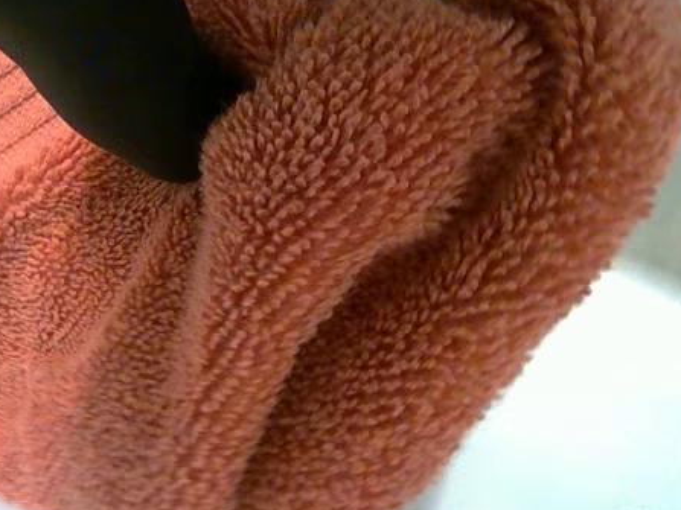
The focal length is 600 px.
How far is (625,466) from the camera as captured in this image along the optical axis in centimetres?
31.9

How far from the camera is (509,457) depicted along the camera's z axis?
0.296 meters

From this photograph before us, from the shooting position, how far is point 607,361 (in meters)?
0.403

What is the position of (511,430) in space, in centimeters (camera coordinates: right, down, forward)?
(8.6, 8.8, 31.4)

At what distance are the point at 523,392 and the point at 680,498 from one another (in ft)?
0.282

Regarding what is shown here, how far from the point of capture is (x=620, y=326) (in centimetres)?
45.2

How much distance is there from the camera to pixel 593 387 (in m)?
0.371

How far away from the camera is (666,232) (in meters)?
0.543

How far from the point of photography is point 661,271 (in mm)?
560

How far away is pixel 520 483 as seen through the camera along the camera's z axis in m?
0.285

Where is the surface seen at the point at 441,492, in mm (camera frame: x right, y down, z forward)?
(42, 101, 265)
